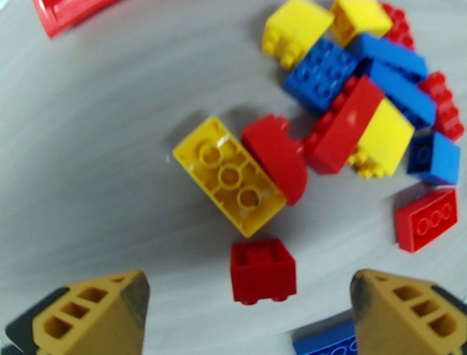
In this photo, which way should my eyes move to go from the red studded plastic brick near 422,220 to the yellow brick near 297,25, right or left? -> left
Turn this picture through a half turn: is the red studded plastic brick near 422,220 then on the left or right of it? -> left
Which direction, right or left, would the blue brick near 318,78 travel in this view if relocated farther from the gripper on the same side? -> right
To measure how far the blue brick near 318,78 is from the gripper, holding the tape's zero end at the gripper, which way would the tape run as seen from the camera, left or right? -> right
